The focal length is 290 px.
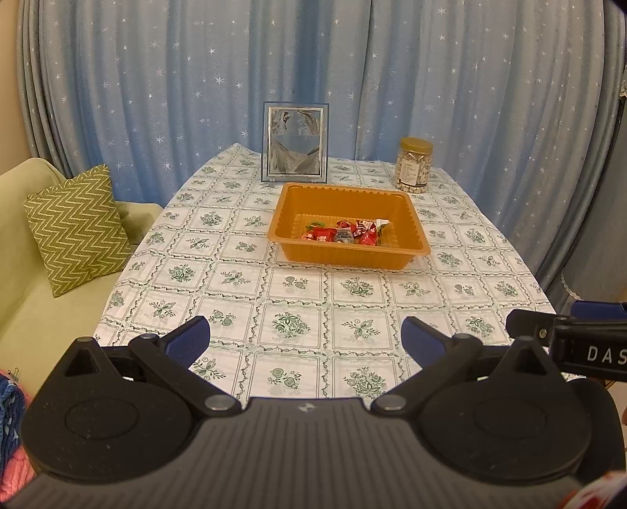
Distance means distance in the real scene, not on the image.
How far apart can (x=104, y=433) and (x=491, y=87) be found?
50.03 inches

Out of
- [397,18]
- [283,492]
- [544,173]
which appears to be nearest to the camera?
[283,492]

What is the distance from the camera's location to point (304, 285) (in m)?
0.477

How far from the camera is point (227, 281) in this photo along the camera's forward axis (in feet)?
1.558

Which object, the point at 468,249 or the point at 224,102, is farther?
the point at 224,102

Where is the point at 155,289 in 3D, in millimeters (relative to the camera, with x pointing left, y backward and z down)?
(253, -445, 70)

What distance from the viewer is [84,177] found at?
858mm

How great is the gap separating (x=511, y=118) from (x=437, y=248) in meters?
0.767

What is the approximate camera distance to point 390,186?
0.802 m

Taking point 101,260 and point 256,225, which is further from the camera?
point 101,260

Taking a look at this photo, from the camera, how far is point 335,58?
773 millimetres

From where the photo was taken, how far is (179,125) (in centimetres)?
96.0

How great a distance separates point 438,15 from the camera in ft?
2.175

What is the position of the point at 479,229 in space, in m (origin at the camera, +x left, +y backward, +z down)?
(-0.430, -0.634, -0.046)

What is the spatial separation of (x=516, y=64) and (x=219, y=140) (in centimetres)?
118.2

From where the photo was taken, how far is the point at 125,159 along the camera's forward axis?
1059 millimetres

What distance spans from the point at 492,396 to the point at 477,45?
3.915ft
